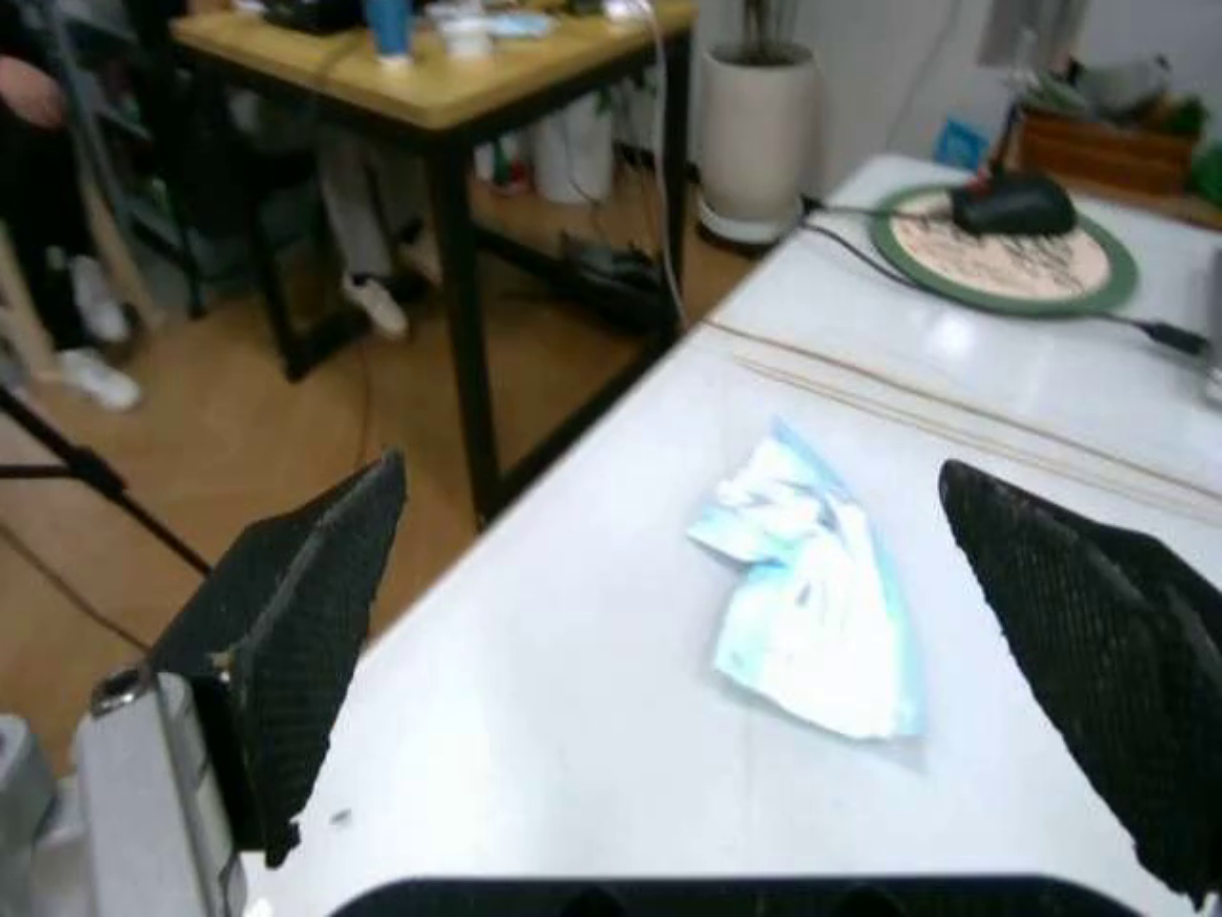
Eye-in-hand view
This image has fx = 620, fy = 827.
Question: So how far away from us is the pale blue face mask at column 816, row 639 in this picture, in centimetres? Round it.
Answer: 30 cm, roughly.

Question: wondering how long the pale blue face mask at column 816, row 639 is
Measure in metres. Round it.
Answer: 0.16 m or so.

